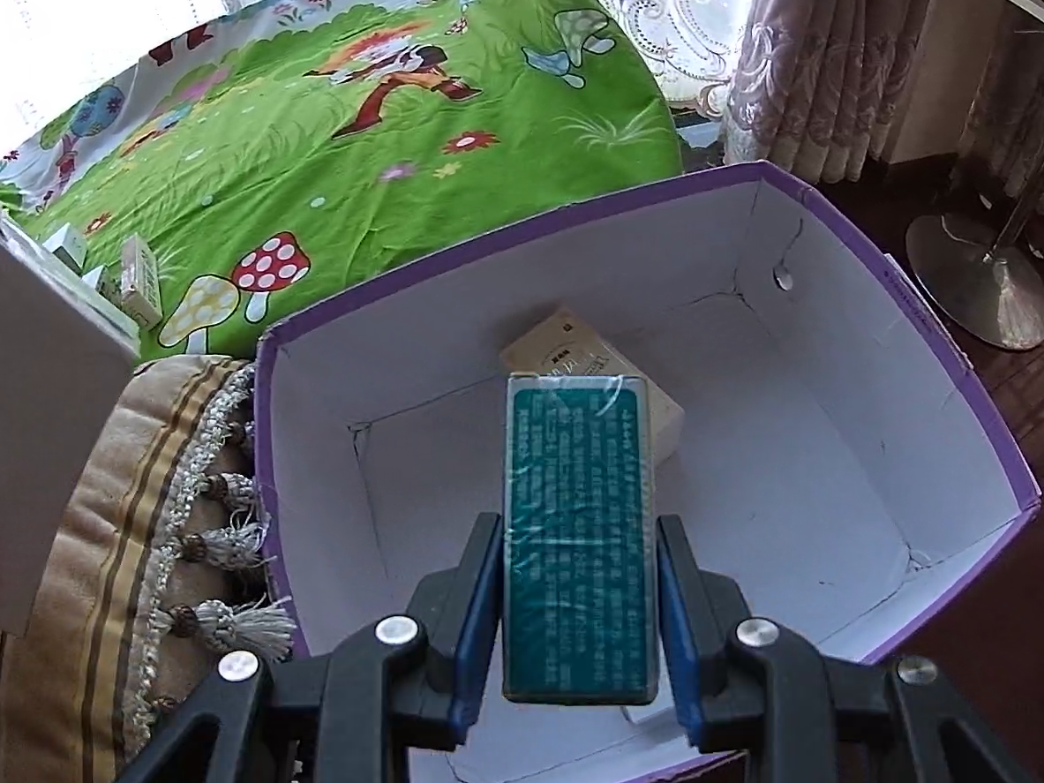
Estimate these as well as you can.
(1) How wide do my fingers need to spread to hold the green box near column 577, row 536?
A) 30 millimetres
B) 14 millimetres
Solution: A) 30 millimetres
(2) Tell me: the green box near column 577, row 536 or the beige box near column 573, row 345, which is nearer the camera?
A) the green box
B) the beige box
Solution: A) the green box
